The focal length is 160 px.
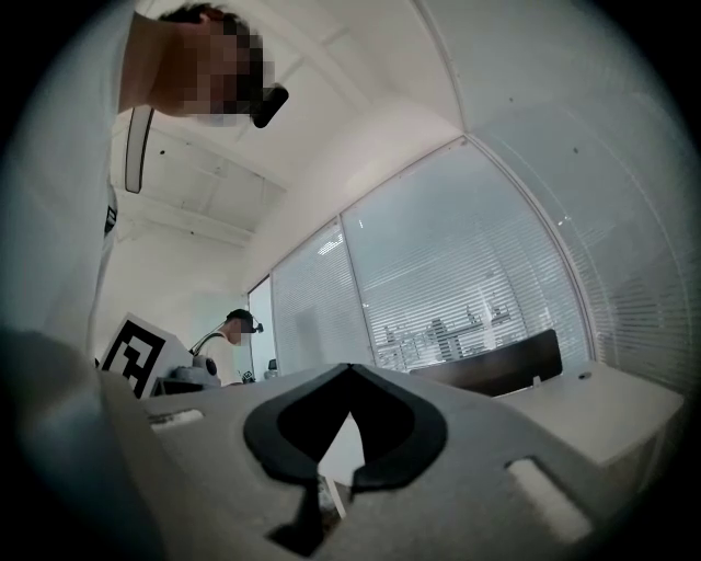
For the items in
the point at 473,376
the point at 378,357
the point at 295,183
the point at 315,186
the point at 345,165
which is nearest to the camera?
the point at 473,376

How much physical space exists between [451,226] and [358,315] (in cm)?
81.5

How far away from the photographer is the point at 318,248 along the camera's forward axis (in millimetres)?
1508

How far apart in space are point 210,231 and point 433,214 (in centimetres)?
331.8

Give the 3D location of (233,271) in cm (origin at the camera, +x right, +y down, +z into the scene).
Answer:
(-202.0, -13.3, 248.7)

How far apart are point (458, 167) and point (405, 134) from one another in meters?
0.639

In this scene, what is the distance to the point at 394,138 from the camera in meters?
1.180

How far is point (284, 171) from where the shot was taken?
2025mm

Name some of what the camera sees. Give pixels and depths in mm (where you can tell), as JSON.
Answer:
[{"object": "desk", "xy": [593, 411]}, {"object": "dark panel", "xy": [493, 367], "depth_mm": 585}, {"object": "cap", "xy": [239, 316]}]

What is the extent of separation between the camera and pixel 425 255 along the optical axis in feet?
3.008

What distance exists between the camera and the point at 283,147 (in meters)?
1.749

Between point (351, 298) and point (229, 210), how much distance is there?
2.604 meters

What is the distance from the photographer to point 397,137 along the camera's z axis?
116.8 cm

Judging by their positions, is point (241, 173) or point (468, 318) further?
point (241, 173)

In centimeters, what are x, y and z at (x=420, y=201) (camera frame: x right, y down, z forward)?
(44.8, -51.1, 98.1)

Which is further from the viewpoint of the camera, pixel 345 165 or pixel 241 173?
pixel 241 173

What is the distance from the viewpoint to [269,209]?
2.418 metres

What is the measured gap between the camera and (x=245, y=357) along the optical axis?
2027mm
